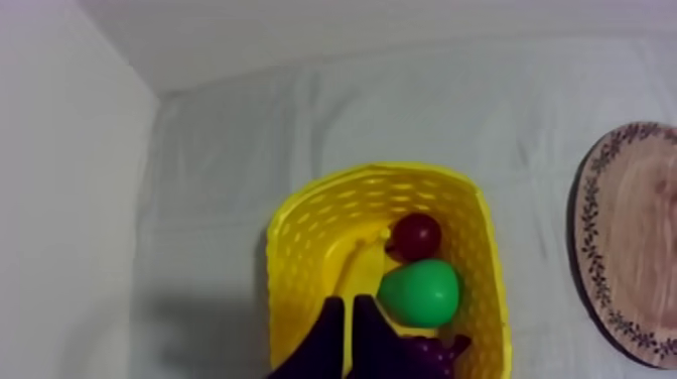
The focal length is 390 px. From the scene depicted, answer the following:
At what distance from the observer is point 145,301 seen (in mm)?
434

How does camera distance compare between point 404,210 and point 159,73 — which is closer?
point 404,210

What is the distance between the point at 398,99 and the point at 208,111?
267 mm

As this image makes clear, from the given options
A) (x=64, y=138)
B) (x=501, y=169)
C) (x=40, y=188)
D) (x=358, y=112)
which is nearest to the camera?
(x=40, y=188)

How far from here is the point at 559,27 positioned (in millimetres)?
474

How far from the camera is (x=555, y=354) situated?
34.1cm

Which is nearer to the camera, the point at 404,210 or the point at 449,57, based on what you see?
the point at 404,210

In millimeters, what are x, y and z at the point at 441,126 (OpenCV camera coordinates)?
(127, -82, 463)

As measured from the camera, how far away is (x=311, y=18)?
463 millimetres

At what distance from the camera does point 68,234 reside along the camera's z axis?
33.4cm

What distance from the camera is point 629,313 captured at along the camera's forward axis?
32.9 cm

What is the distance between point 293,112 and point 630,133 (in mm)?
456

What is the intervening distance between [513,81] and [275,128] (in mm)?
324

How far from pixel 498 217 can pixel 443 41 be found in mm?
262

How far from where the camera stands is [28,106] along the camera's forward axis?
293 mm

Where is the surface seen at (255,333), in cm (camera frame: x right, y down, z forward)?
(-9.1, 15.5, 40.4)

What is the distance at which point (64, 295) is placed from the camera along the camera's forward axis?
0.312 meters

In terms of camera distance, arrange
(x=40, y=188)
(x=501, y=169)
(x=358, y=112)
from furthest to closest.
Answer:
(x=358, y=112) → (x=501, y=169) → (x=40, y=188)

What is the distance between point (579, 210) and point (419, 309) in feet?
0.734

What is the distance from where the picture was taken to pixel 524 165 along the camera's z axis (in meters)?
0.424

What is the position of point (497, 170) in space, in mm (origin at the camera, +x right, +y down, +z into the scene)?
(186, -26, 429)

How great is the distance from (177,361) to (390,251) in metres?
0.280

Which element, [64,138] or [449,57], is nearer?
[64,138]
